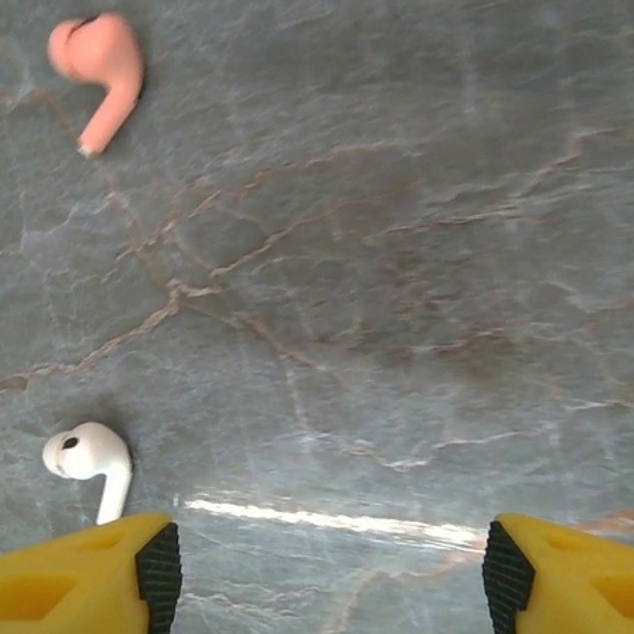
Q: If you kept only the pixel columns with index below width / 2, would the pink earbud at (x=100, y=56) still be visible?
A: yes
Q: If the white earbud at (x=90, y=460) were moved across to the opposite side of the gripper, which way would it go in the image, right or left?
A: right
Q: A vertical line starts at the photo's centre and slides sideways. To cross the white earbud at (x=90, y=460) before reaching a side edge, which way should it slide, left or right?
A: left
